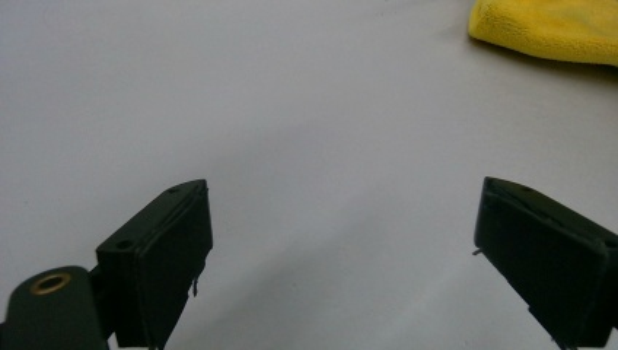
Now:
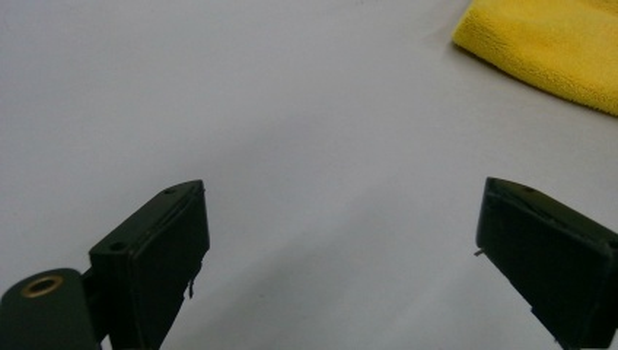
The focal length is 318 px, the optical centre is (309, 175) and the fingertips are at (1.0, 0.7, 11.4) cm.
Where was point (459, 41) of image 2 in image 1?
[480, 34]
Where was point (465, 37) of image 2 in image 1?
[486, 28]
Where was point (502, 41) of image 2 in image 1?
[523, 26]
